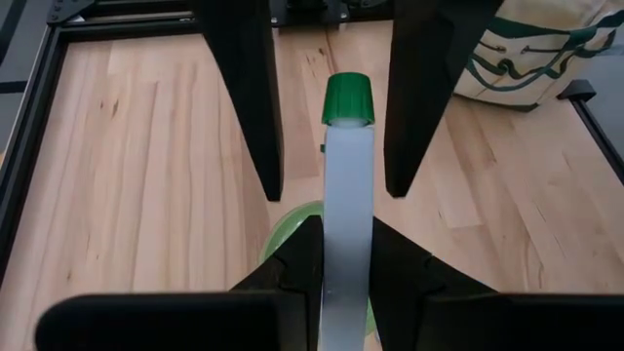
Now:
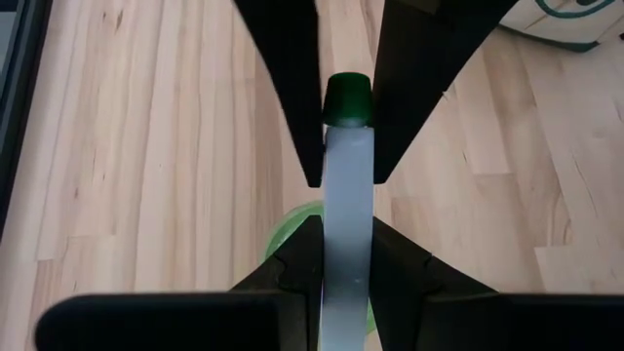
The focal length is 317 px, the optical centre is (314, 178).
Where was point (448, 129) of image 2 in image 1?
[420, 187]
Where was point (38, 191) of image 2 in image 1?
[30, 276]
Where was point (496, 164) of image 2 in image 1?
[468, 216]
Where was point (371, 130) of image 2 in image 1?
moved
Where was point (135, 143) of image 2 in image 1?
[128, 221]
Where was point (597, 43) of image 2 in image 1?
[537, 104]
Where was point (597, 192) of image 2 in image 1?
[561, 236]
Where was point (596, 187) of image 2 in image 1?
[560, 231]
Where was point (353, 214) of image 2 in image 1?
moved
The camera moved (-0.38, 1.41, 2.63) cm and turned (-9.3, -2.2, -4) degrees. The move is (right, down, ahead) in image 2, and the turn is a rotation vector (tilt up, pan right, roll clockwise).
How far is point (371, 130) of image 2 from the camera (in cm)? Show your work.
In image 1: it moved, so can't triangulate
Estimated depth ≈ 8.8 cm
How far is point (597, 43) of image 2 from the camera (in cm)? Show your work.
In image 1: (537, 104)
Lens distortion: small
With the camera's turn undone = (537, 104) rotated by (9.3, 2.2, 4) degrees = (575, 62)
Disparity in x = 575 - 597 = -22 px
Pixels from centre = 575 - 314 = 261 px
Depth = (focal length · move right - pixels from centre · move ahead) / disparity = (317 · (-0.38) - 261 · 2.63) / (-22) = (-120.46 - 686.43) / (-22) = -806.89 / (-22) = 36.7 cm
